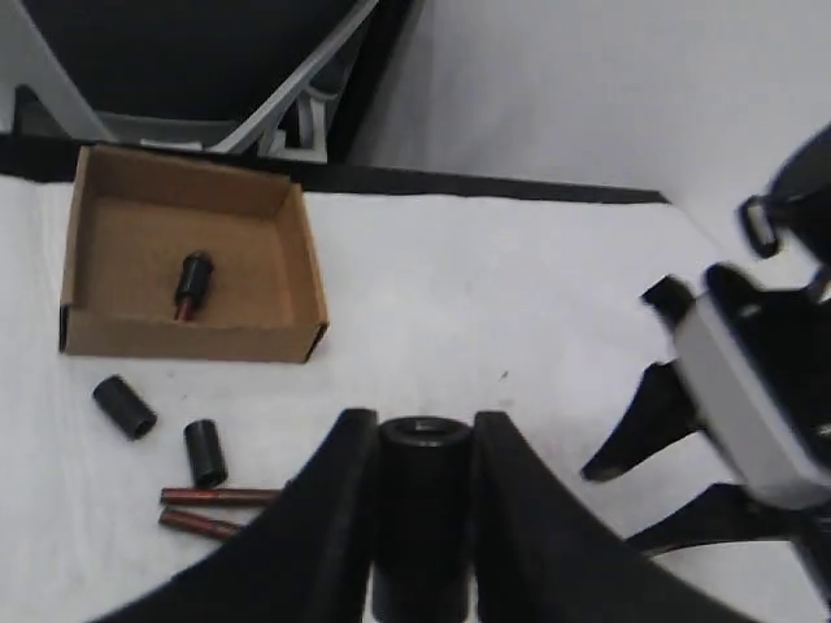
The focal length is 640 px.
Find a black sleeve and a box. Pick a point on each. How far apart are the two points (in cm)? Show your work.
Black sleeve: pixel (421, 499), depth ≈ 10.6 cm
Box: pixel (300, 268), depth ≈ 46.9 cm
Offset in the image plane ≈ 9.8 cm
Depth offset = 46.9 - 10.6 = 36.3 cm
Straight-line distance = √(offset in the image plane² + depth offset²) = √(9.8² + 36.3²) = 37.6 cm
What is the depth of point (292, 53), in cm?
81.0
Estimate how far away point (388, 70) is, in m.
1.587
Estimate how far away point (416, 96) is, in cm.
148.7
